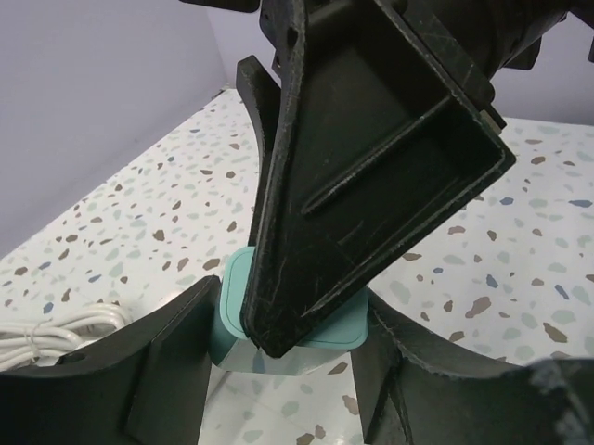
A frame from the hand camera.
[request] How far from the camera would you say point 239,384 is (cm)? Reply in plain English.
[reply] The depth of point 239,384 is 31.7 centimetres.
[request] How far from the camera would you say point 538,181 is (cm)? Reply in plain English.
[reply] The depth of point 538,181 is 43.1 centimetres.
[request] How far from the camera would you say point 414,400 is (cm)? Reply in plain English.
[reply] The depth of point 414,400 is 6.4 centimetres.
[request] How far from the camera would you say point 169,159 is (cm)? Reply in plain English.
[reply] The depth of point 169,159 is 61.5 centimetres.
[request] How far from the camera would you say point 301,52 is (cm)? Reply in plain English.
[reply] The depth of point 301,52 is 9.3 centimetres.
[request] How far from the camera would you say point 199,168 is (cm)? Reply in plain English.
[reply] The depth of point 199,168 is 58.0 centimetres.
